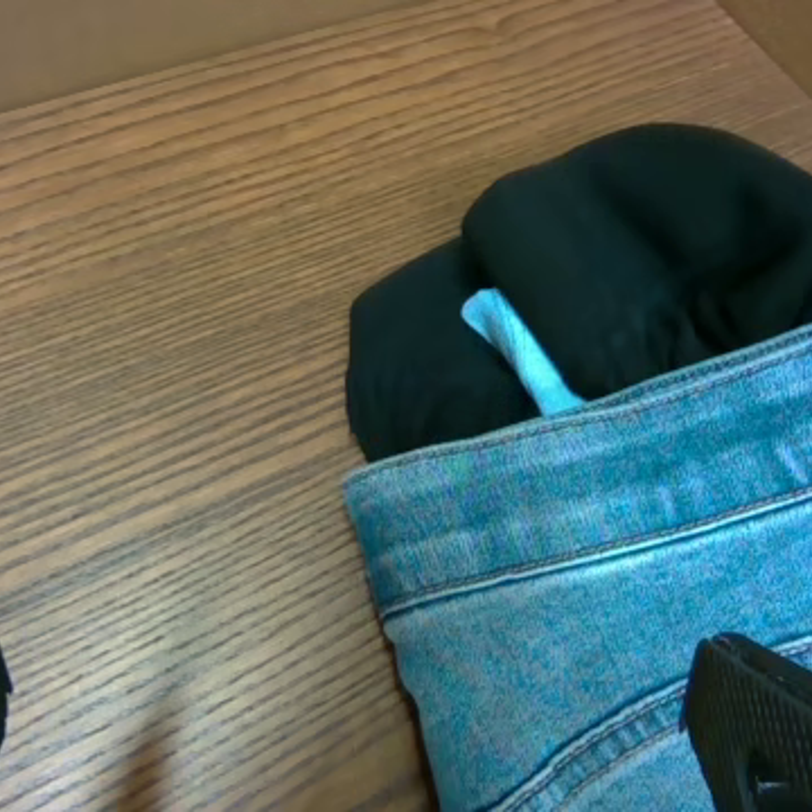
Input: Side offset from my fingertips to the waistband at pixel 770,425 in centimetres? Round it.
Output: right by 10 centimetres
Input: If I wanted my jaws lined up with the light blue denim jeans at pixel 806,497, how far would I slide sideways in centimetres? Round it.
Output: right by 11 centimetres
Input: Please estimate how far the light blue denim jeans at pixel 806,497 lies ahead of the gripper tips along its pointing axis. (Unit: centimetres) Round it.
Output: 8 centimetres
Input: How far in the gripper's pointing direction does the waistband at pixel 770,425 lie beyond the fingertips in centimetres? Round it.
Output: 9 centimetres
